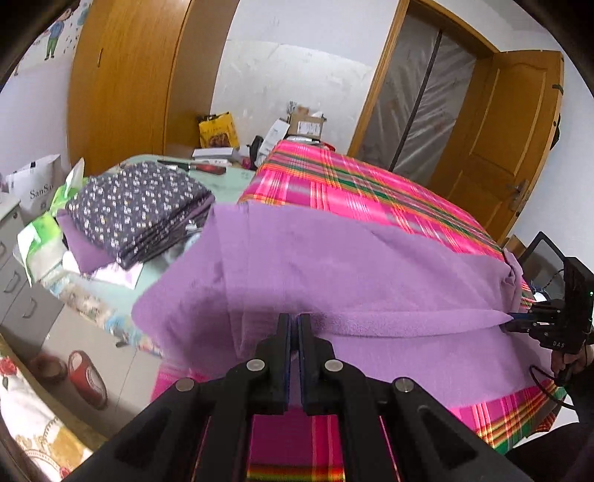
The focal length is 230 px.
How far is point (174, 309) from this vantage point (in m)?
0.13

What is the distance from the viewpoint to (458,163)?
1.25 metres

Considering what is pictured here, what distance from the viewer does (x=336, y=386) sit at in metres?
0.07

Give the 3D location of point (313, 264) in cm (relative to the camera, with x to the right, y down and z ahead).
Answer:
(1.4, 0.3, 17.6)

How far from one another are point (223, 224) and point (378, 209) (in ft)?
0.94

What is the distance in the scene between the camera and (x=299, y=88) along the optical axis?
1.09 m

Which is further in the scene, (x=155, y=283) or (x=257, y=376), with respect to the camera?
(x=155, y=283)

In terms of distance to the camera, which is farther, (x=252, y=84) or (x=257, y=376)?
(x=252, y=84)

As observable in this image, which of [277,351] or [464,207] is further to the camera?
[464,207]

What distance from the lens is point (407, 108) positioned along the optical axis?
4.266ft

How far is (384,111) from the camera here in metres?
1.35

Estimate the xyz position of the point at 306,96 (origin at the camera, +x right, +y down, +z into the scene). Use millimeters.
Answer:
(71, -993, 1126)

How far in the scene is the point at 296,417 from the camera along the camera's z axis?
4.43 inches

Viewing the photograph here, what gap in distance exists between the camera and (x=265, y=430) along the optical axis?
10.2 cm

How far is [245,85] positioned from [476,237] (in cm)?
143.6

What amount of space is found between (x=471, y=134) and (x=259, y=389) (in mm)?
1884

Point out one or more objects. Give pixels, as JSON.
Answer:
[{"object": "white paper bag", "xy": [37, 182]}]

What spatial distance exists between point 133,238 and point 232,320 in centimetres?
24.7
